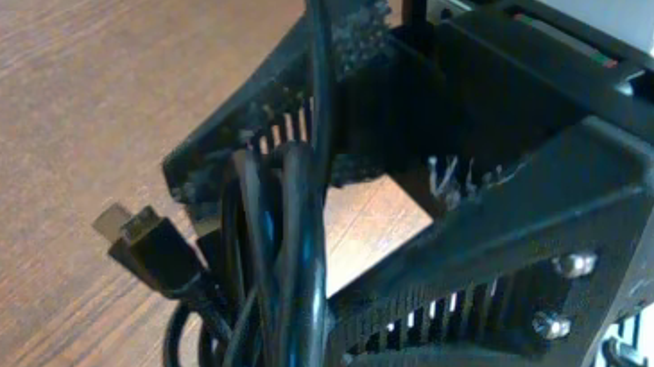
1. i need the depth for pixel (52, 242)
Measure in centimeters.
34cm
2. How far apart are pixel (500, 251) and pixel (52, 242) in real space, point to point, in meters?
0.31m
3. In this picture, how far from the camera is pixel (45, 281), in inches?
13in
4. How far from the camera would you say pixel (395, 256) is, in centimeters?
11cm
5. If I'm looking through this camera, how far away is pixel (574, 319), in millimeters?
126mm
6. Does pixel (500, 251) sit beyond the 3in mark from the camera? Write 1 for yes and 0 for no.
1
